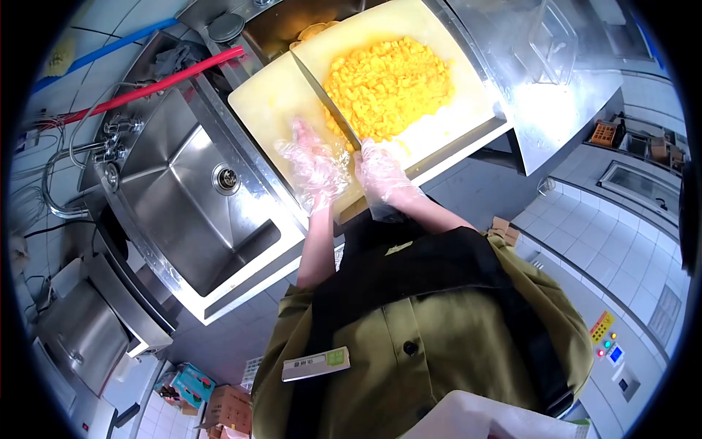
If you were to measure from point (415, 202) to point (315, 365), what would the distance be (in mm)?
256

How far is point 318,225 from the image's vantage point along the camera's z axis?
14.30 inches

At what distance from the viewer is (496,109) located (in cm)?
39.5

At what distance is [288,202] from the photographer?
0.42m

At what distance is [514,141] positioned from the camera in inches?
17.14

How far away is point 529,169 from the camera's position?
45.1 cm

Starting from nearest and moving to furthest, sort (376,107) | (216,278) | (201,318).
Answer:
(376,107) < (201,318) < (216,278)

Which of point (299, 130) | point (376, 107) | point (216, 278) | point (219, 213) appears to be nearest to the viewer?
point (299, 130)

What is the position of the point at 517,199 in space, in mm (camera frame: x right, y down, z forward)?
(1281, -163, 1423)

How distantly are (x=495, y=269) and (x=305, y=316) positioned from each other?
22.5cm

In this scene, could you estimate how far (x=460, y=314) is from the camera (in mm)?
181

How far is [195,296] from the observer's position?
0.50 meters

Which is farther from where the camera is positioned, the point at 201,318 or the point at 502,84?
the point at 201,318

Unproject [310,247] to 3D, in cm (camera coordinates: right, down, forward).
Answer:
(-7.1, 4.4, 36.3)

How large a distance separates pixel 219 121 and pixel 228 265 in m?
0.51

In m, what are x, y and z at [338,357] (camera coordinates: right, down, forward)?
(-0.015, 0.127, 0.183)

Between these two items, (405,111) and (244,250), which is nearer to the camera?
(405,111)

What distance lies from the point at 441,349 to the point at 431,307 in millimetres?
43

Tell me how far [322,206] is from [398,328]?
223mm

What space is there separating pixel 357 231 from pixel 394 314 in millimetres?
249

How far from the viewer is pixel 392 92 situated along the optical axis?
36.2cm

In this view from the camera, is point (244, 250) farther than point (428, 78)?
Yes

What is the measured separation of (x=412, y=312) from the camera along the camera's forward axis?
7.80 inches
